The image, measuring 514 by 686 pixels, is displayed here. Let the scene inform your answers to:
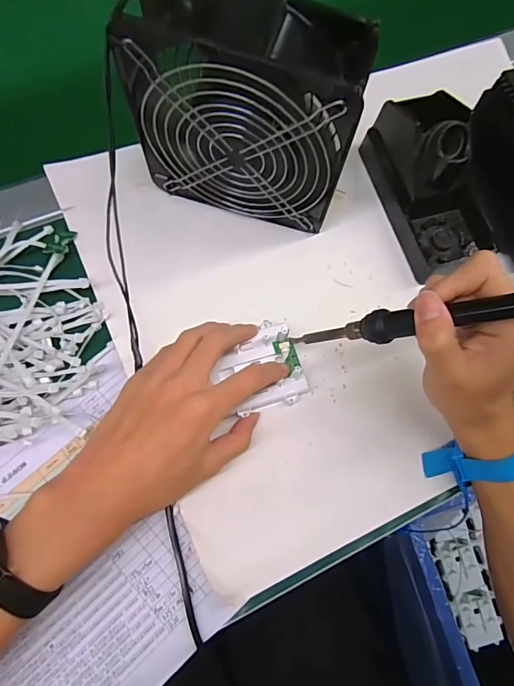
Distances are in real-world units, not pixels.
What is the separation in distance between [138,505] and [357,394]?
184 millimetres

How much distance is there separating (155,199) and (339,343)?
205mm

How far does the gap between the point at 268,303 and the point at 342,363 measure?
83mm

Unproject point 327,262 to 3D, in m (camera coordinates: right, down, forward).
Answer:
(0.064, -0.070, 0.373)

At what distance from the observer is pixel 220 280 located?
0.373 m

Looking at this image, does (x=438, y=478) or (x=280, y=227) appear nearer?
(x=438, y=478)

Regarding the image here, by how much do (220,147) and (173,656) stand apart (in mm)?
350

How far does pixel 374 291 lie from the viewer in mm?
359

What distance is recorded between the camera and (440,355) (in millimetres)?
231

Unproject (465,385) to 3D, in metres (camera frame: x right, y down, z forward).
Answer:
(0.125, 0.026, 0.241)

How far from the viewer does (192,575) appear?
0.929ft

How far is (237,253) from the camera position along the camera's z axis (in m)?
0.382

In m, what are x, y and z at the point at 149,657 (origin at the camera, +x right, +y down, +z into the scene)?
(-0.071, 0.210, 0.268)

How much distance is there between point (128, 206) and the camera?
37.6 centimetres

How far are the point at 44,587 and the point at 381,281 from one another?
12.78 inches

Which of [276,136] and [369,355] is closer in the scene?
[276,136]

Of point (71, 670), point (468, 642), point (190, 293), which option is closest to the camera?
point (71, 670)

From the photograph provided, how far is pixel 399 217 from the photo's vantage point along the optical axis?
0.373 meters

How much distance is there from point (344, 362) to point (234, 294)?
0.111m

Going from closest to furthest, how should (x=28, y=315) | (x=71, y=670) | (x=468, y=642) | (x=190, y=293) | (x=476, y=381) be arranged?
(x=476, y=381) < (x=71, y=670) < (x=28, y=315) < (x=190, y=293) < (x=468, y=642)

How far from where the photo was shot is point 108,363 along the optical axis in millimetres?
333

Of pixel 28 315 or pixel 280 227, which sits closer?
pixel 28 315

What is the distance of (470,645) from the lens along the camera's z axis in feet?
1.889
